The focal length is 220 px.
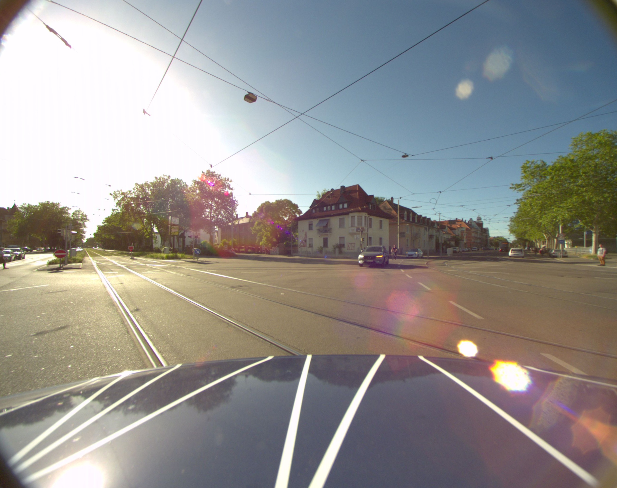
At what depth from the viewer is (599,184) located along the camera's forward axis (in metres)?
26.4

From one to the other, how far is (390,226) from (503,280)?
41.3 metres

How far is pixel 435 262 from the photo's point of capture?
947 inches

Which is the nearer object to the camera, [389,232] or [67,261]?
[67,261]

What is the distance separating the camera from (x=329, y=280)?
10.7 meters

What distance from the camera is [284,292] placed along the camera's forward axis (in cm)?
794

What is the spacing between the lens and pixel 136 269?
16.0 meters

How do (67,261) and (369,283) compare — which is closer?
(369,283)

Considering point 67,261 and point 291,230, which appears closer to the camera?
point 67,261

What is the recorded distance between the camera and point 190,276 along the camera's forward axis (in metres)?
12.3

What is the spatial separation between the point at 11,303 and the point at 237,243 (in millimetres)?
60525

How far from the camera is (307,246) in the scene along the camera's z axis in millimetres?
40595

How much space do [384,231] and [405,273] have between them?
2934cm

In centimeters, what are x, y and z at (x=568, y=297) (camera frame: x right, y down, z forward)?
(864, 170, 722)

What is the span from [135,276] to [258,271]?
22.5ft

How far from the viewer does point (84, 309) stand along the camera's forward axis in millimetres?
5797

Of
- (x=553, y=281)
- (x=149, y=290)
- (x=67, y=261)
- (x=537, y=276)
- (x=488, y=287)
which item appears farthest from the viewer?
(x=67, y=261)

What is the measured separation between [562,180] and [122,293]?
4651 cm

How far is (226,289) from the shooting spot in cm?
852

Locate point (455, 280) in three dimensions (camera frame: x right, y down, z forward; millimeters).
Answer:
(7382, 1701, 10928)

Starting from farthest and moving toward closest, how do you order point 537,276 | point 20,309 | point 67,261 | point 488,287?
point 67,261 → point 537,276 → point 488,287 → point 20,309

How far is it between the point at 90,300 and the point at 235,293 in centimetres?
438

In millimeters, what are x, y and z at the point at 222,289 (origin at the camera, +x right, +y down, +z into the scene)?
(-3388, 1690, 8442)
